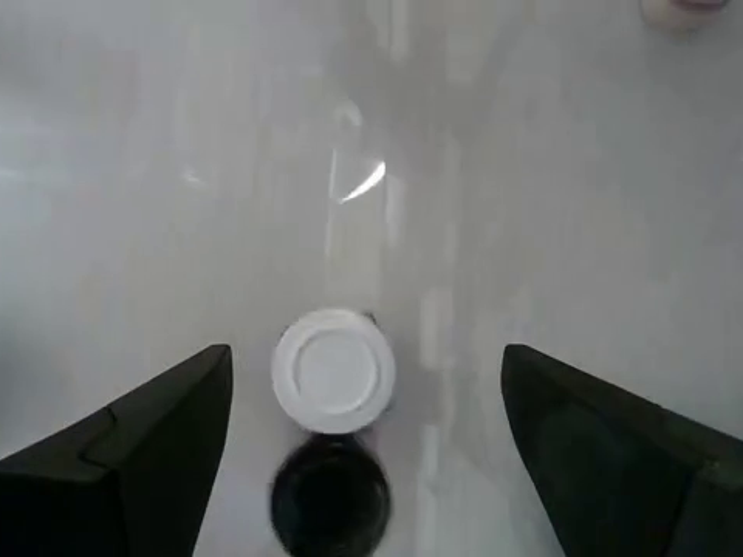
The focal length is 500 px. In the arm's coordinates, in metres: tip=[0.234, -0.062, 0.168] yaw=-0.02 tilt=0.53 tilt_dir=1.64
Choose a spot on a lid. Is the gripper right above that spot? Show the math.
Lid: pixel (332, 362)
Where the gripper would land: (367, 371)
Gap right in the picture ~ -0.013 m
Gap up in the picture ~ 0.004 m
Picture right, in the arm's axes = (cos(yaw), sin(yaw)) = (cos(-0.02), sin(-0.02)) = (1.000, -0.020)
Picture up, in the arm's axes = (-sin(yaw), cos(yaw)) = (0.020, 1.000)
Move = gap right * picture right + gap up * picture up = -0.013 * (1.000, -0.020) + 0.004 * (0.020, 1.000) = (-0.013, 0.004) m
New position = tip + move = (0.234, -0.062) + (-0.013, 0.004) = (0.221, -0.058) m
Distance to move = sqrt((-0.013)**2 + 0.004**2) = 0.014 m
Lined up (within 0.02 m)? 0.014 < 0.02, so yes
